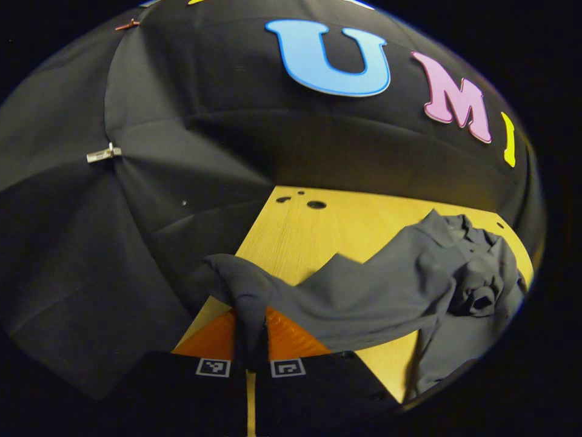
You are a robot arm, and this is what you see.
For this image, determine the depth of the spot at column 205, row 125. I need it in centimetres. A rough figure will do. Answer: 47 centimetres
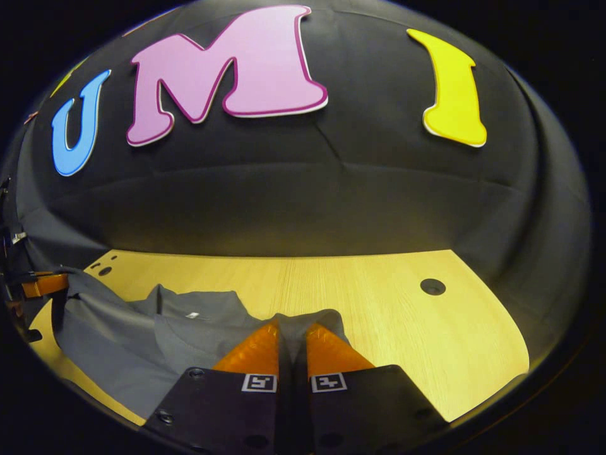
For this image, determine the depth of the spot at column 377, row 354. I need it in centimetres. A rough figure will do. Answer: 20 centimetres
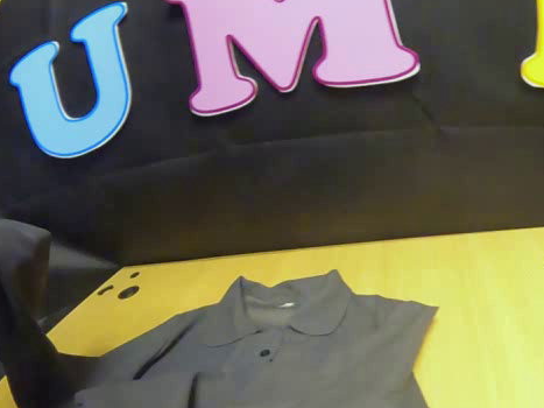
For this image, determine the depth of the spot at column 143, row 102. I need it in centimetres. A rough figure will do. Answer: 64 centimetres
